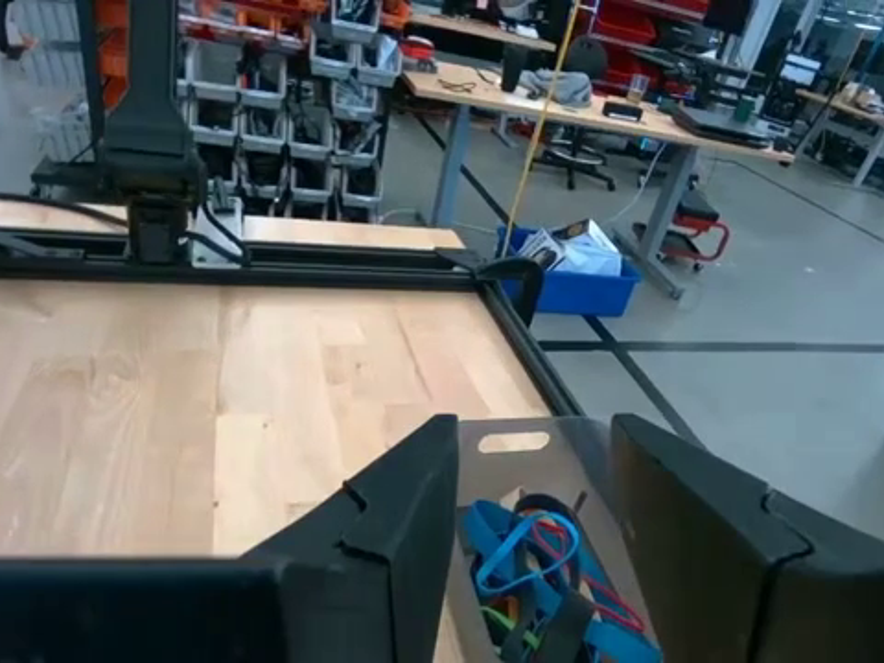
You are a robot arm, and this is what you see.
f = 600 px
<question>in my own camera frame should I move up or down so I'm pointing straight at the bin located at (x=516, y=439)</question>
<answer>Down.</answer>
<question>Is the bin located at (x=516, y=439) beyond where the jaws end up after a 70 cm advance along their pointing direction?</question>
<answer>No.</answer>
